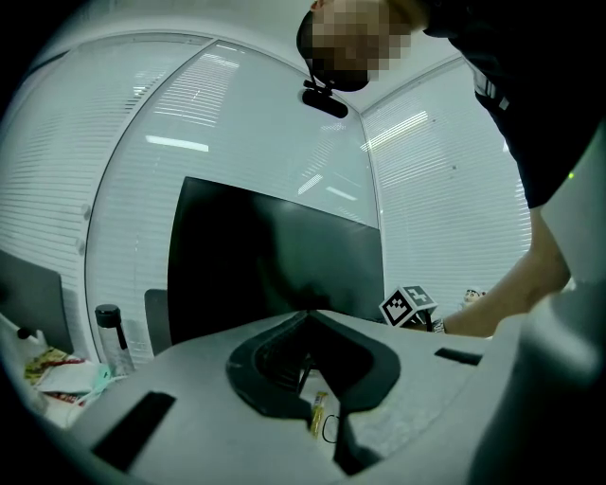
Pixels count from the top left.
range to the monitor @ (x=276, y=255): 271 millimeters
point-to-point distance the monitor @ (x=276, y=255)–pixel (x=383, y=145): 1182 millimeters
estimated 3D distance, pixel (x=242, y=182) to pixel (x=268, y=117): 349 millimeters
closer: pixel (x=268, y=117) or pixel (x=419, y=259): pixel (x=268, y=117)
